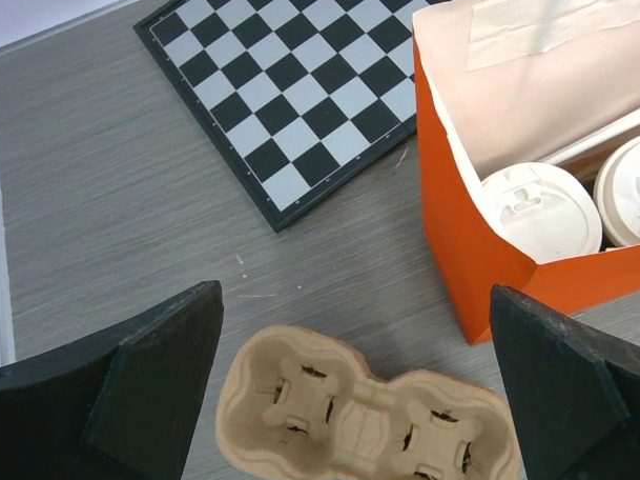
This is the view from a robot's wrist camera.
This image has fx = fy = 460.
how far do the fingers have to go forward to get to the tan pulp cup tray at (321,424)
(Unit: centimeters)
3.5 centimeters ahead.

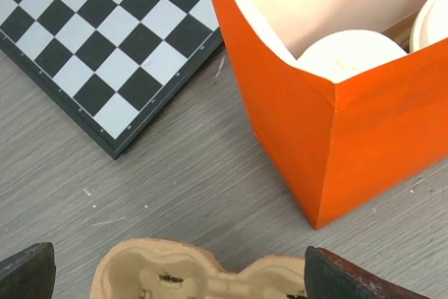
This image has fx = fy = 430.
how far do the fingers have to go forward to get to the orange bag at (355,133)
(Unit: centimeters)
4.5 centimeters ahead.

